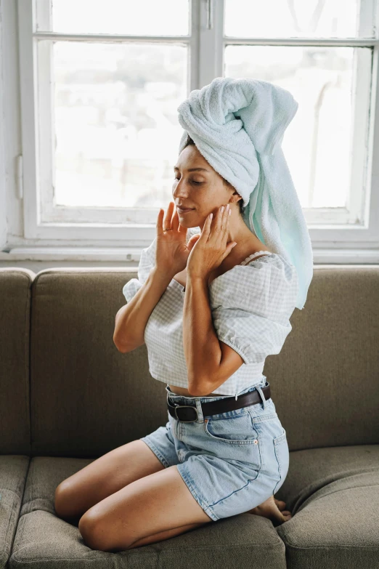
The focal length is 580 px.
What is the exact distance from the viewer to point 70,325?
1902 millimetres

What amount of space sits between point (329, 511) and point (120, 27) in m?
1.91

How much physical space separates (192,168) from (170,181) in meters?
0.99

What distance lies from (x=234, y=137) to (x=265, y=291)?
1.30 ft

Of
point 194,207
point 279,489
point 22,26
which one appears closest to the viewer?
point 194,207

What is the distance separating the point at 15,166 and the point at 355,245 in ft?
4.67

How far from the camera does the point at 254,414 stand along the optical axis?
5.02 ft

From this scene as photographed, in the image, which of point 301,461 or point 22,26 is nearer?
point 301,461

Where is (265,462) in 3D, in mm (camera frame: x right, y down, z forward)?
(194, 456, 1493)

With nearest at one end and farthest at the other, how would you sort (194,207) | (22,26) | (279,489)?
(194,207) < (279,489) < (22,26)

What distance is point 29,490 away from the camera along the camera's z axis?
167 centimetres

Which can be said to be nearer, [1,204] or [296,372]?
[296,372]

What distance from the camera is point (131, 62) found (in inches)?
93.1

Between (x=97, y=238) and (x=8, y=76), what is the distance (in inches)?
27.9

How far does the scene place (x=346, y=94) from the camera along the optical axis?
2.44 meters

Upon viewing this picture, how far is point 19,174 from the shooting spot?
7.58 feet

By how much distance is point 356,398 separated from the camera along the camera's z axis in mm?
1944

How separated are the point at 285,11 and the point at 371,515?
1.90 m

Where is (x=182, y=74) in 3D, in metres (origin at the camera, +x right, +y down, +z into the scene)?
(-0.03, -0.85, 2.37)

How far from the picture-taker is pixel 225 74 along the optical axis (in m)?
2.36

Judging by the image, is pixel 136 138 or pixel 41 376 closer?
pixel 41 376

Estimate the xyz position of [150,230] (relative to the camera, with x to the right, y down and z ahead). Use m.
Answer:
(-0.16, -0.22, 2.38)

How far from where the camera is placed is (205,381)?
4.55 ft
